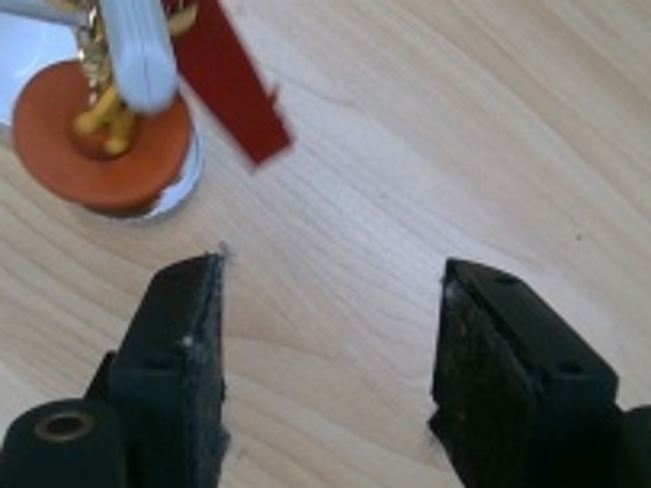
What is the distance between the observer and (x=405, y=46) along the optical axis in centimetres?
32.7

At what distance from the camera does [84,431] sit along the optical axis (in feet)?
0.23

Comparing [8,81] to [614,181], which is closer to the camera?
[8,81]

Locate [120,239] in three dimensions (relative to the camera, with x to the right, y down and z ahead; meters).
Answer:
(-0.086, -0.002, 0.285)

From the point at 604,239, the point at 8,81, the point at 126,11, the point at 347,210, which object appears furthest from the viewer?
the point at 604,239

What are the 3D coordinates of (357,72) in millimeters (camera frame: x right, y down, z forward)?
(14, -76, 320)

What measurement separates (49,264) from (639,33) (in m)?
0.30

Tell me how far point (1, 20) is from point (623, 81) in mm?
282

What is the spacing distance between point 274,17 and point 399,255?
11.9cm

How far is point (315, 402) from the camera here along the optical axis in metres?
0.29

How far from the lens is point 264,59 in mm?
311

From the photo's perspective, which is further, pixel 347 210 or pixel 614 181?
pixel 614 181

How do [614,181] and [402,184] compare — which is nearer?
[402,184]

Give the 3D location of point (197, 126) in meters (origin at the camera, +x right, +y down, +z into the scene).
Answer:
(-0.055, -0.049, 0.294)

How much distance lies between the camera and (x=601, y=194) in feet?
1.11

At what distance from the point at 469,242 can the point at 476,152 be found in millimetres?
42

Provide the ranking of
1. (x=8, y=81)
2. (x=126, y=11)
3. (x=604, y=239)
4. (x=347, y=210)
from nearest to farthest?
(x=126, y=11)
(x=8, y=81)
(x=347, y=210)
(x=604, y=239)

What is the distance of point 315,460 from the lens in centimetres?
29.0

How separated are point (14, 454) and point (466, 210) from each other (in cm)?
27.6

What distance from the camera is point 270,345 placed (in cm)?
29.3

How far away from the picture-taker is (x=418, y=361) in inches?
12.09

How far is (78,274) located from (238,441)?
0.10 meters

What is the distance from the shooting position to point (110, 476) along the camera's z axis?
0.207 ft
